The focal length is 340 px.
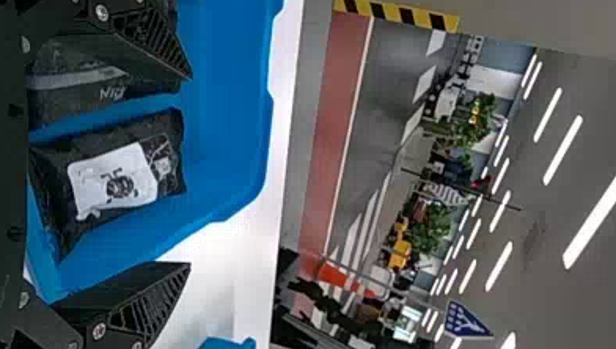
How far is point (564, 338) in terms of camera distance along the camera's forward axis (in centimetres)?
352.4

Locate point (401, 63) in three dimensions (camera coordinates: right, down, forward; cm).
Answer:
(131.1, -155.4, 471.7)

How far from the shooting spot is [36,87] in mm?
199

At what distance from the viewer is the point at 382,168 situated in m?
6.040

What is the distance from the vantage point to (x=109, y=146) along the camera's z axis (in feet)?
0.872

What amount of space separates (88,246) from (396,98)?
208.95 inches

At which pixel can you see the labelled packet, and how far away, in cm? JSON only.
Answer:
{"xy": [46, 165], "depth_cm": 22.8}

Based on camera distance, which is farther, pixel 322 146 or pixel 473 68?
pixel 473 68

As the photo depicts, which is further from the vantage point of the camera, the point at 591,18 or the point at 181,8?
the point at 591,18

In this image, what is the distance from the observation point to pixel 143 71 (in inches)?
6.79

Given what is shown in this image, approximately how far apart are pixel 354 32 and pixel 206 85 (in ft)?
9.374

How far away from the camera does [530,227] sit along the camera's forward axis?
228.02 inches

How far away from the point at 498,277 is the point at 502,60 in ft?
22.899

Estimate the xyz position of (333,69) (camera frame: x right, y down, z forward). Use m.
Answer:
(0.214, -0.860, 2.784)

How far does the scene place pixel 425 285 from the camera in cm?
1088.2

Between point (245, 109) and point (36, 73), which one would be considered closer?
point (36, 73)

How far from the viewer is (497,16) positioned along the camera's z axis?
182.9 centimetres

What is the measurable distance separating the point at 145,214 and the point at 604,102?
241.17 inches
